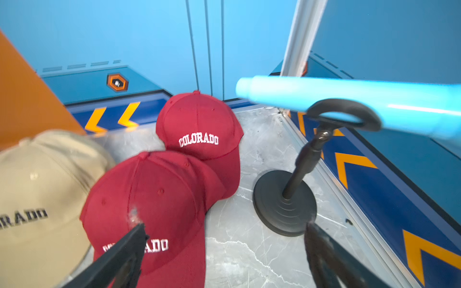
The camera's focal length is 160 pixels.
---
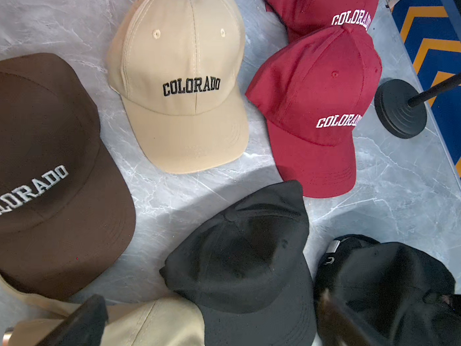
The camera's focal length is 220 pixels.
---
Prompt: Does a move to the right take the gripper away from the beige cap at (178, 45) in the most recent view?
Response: Yes

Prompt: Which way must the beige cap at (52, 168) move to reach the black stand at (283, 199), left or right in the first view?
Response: right

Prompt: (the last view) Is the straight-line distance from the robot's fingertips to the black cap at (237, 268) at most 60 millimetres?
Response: No

